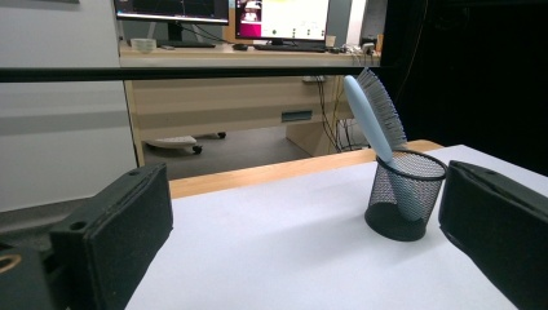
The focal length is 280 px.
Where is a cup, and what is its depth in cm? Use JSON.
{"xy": [410, 177], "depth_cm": 32.8}
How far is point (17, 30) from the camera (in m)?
1.01
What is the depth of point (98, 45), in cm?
113.0
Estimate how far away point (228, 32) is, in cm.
179.6
